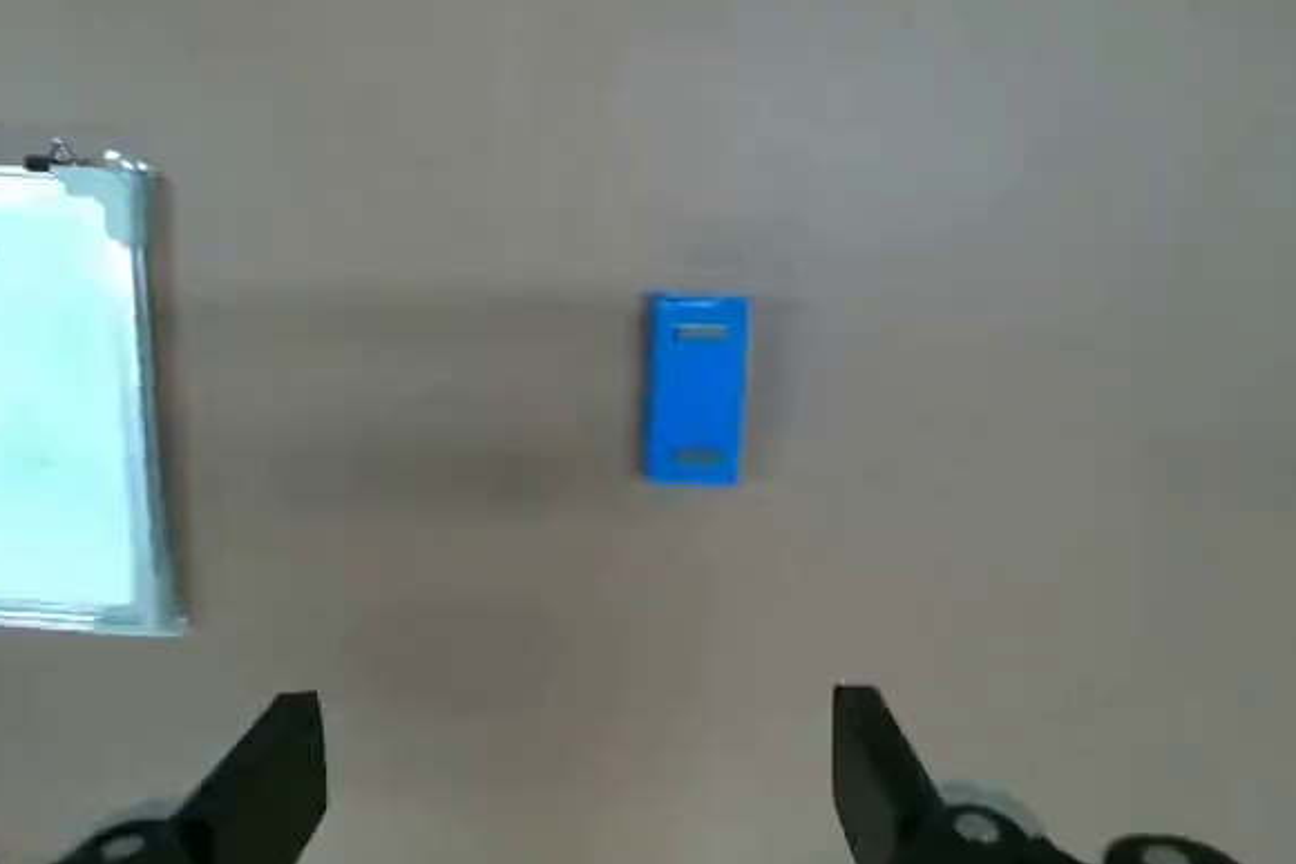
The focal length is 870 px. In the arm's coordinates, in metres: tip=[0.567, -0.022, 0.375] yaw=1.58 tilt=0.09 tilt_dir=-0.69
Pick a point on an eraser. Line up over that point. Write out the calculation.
Eraser: pixel (696, 389)
Spot straight below the gripper: (652, 379)
Error right in the picture ~ 0.024 m
Error up in the picture ~ -0.005 m
Picture right, in the arm's axes = (cos(yaw), sin(yaw)) = (cos(1.58), sin(1.58)) = (-0.009, 1.000)
Picture up, in the arm's axes = (-sin(yaw), cos(yaw)) = (-1.000, -0.009)
Move = error right * picture right + error up * picture up = 0.024 * (-0.009, 1.000) + (-0.005) * (-1.000, -0.009) = (0.005, 0.024) m
Goal = tip + move = (0.567, -0.022) + (0.005, 0.024) = (0.572, 0.002) m
Distance to move = sqrt(0.005**2 + 0.024**2) = 0.025 m
Already lined up (within 0.02 m)? 0.025 >= 0.02, so no
